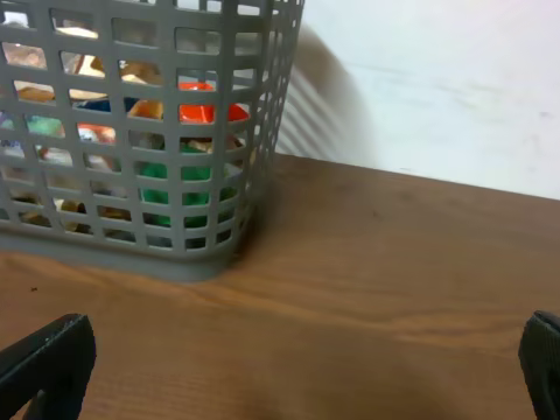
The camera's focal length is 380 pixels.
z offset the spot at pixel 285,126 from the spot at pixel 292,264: 22.5 centimeters
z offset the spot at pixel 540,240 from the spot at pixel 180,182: 18.8 centimeters
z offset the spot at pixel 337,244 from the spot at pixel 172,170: 15.4 centimeters
